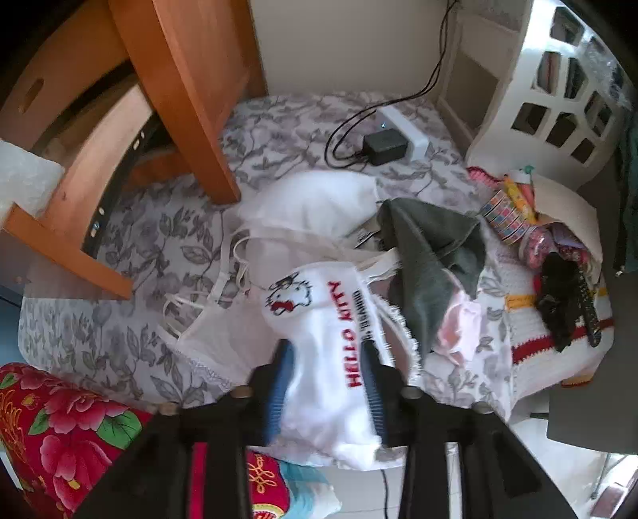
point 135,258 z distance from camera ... 0.321 metres
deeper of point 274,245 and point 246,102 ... Point 246,102
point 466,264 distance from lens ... 0.223 metres
